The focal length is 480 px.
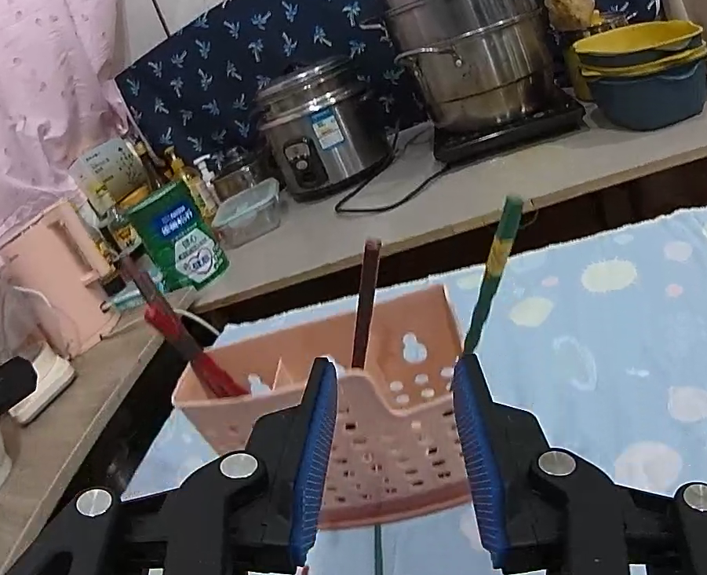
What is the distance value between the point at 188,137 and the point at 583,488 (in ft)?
4.645

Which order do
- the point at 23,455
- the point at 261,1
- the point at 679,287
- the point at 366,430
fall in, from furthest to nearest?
1. the point at 261,1
2. the point at 23,455
3. the point at 679,287
4. the point at 366,430

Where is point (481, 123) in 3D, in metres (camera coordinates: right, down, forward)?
(0.222, -0.285, 0.796)

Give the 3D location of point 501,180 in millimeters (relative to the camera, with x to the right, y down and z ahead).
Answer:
(226, -163, 708)

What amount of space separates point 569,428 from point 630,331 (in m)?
0.115

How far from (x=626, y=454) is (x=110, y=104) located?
1.430m

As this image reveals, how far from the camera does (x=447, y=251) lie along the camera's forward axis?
0.698m

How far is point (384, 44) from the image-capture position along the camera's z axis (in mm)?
1076

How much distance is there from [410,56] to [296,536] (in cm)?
82.6

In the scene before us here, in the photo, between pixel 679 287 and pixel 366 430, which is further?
pixel 679 287

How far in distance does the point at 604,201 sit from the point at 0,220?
45.79 inches

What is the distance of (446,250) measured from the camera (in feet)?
2.290

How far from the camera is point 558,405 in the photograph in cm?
34.7

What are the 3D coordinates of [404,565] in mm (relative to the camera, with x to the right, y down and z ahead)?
(31, 188, 289)

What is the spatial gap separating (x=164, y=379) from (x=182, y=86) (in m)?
0.834

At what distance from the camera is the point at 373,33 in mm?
1056

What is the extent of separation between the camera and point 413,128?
120.4cm

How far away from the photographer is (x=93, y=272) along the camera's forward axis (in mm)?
766

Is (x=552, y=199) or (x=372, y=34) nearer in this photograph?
(x=552, y=199)

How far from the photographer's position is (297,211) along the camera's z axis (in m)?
1.012

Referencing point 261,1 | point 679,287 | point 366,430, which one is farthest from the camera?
point 261,1

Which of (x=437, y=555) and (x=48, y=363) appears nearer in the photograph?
(x=437, y=555)

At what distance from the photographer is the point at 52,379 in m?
0.656
